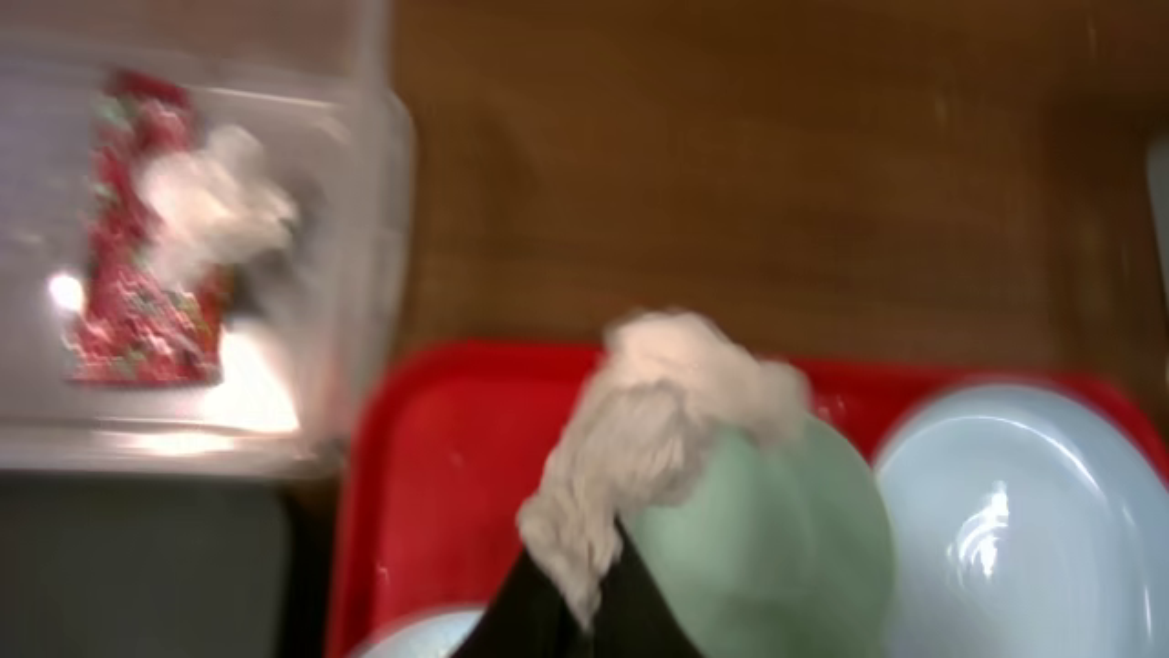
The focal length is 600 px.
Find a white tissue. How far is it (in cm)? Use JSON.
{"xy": [212, 194], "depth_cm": 25.2}
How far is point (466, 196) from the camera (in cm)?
27.8
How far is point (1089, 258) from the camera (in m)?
0.32
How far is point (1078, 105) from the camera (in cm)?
32.7
